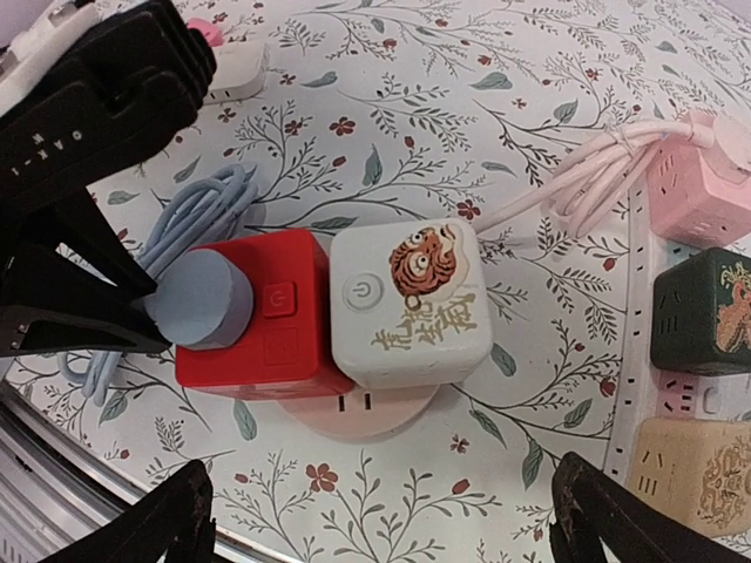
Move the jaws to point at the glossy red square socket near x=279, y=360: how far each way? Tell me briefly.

Translate 3.5 cm to the left and 0.5 cm up.

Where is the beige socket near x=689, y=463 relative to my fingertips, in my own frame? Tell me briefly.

13.8 cm to the right, 4.1 cm down and 1.8 cm forward.

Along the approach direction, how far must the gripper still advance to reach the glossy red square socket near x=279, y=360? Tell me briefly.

Estimated 4.9 cm.

